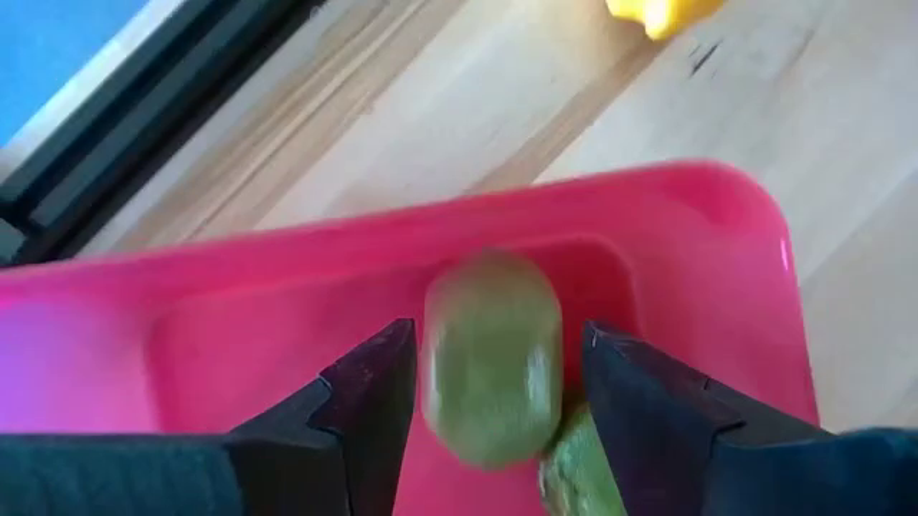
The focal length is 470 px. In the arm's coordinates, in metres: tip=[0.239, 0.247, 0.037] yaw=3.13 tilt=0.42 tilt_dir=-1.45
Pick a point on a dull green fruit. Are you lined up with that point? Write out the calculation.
Dull green fruit: at (492, 359)
Spot straight below the gripper: (504, 341)
Offset right in the picture: about -0.003 m
Offset up in the picture: about -0.005 m
Picture right, in the arm's axes = (cos(yaw), sin(yaw)) = (cos(3.13), sin(3.13)) = (-1.000, 0.012)
Picture up, in the arm's axes = (-sin(yaw), cos(yaw)) = (-0.012, -1.000)
Move = offset right * picture right + offset up * picture up = -0.003 * (-1.000, 0.012) + (-0.005) * (-0.012, -1.000) = (0.003, 0.005) m
Goal = tip + move = (0.239, 0.247) + (0.003, 0.005) = (0.242, 0.252) m
Length of the move = sqrt(0.003^2 + 0.005^2) = 0.006 m
Lined up (within 0.02 m)? 0.006 < 0.02, so yes
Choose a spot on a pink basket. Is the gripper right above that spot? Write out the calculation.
Pink basket: at (690, 230)
Spot straight below the gripper: (504, 341)
Offset right in the picture: about 0.063 m
Offset up in the picture: about 0.032 m
Picture right, in the arm's axes = (cos(yaw), sin(yaw)) = (cos(3.13), sin(3.13)) = (-1.000, 0.012)
Picture up, in the arm's axes = (-sin(yaw), cos(yaw)) = (-0.012, -1.000)
Move = offset right * picture right + offset up * picture up = 0.063 * (-1.000, 0.012) + 0.032 * (-0.012, -1.000) = (-0.063, -0.031) m
Goal = tip + move = (0.239, 0.247) + (-0.063, -0.031) = (0.176, 0.216) m
Length of the move = sqrt((-0.063)^2 + (-0.031)^2) = 0.070 m
Lined up (within 0.02 m)? 0.070 >= 0.02, so no
